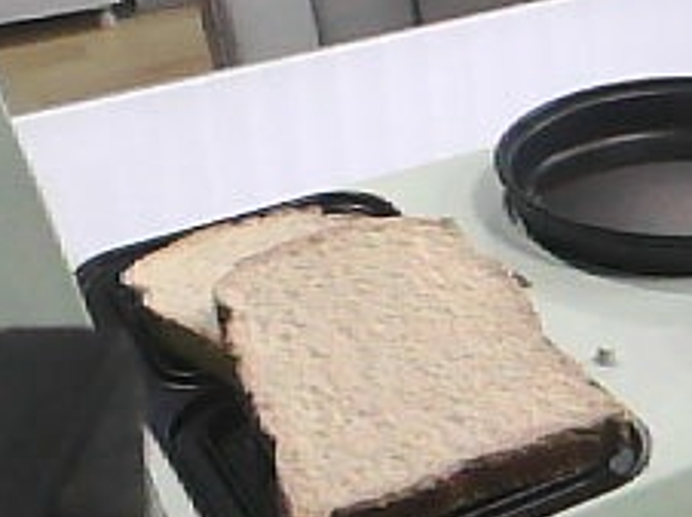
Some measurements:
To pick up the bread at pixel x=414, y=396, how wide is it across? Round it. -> 0.10 m
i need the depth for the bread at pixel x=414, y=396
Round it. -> 0.47 m
